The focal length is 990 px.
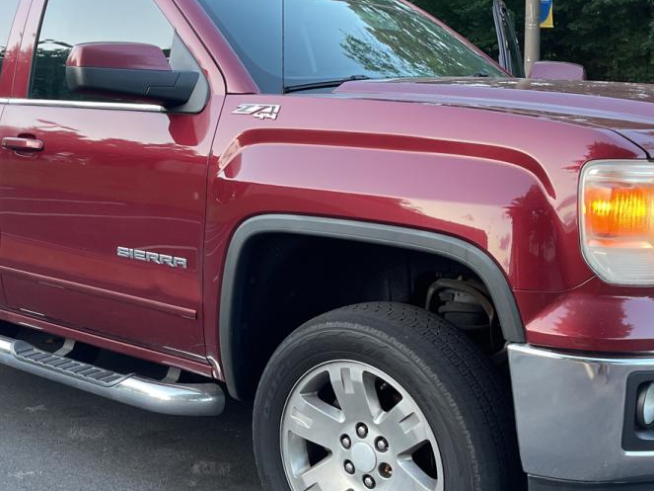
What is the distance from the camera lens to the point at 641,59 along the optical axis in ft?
86.3

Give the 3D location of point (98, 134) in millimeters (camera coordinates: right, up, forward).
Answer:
(-816, 394, 3502)

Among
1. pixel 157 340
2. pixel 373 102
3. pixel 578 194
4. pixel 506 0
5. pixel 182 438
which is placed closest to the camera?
pixel 578 194

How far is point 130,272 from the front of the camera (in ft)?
11.3

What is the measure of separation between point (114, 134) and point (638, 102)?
174 cm

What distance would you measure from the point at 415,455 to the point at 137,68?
4.77 ft

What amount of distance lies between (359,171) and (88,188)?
48.2 inches

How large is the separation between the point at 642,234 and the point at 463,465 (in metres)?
0.74

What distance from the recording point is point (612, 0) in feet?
81.3

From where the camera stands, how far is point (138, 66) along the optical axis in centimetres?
308

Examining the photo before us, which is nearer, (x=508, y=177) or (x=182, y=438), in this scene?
(x=508, y=177)

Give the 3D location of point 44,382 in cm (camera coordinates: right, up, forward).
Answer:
(-141, -68, 487)

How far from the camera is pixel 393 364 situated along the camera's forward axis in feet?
8.80

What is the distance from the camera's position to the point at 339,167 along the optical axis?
9.21ft

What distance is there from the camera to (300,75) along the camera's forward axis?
11.2 ft

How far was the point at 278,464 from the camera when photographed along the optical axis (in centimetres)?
302

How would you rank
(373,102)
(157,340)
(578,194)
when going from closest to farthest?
(578,194)
(373,102)
(157,340)

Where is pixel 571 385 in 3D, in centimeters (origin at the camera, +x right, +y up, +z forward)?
(59, -34, 240)

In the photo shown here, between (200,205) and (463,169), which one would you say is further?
(200,205)

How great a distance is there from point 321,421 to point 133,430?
62.5 inches

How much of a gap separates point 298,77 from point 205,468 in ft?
5.10

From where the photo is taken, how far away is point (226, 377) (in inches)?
128
